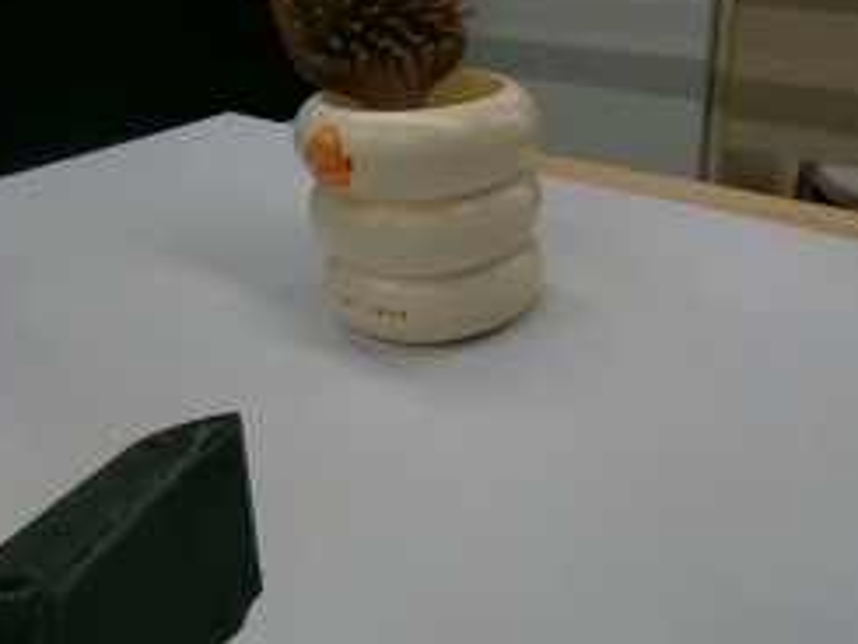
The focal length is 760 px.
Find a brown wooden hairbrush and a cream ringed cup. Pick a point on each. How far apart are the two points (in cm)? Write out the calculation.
Brown wooden hairbrush: at (365, 36), depth ≈ 30.6 cm
Cream ringed cup: at (425, 208), depth ≈ 30.2 cm
Gap across the image ≈ 7.5 cm
Depth gap = 30.6 − 30.2 = 0.4 cm
Total distance = √(gap across the image² + depth gap²) = √(7.5² + 0.4²) = 7.5 cm
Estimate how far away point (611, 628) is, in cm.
21.0
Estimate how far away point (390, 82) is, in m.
0.314
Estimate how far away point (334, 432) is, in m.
0.288
